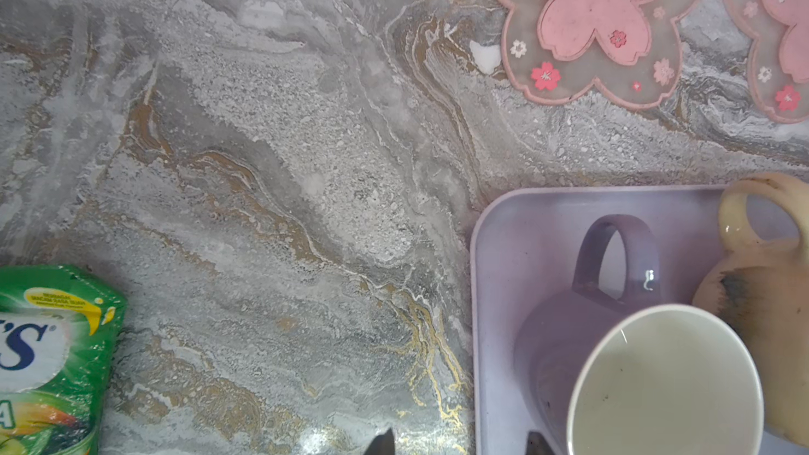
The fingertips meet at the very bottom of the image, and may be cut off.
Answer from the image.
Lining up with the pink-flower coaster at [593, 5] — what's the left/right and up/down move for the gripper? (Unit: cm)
That's 8.8 cm right and 10.8 cm up.
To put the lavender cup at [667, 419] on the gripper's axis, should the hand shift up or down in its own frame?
Move the gripper down.
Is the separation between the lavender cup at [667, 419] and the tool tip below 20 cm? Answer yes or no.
Yes.
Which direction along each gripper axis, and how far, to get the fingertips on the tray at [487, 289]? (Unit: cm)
The gripper should go 1.9 cm right, 3.6 cm down and 12.5 cm forward.
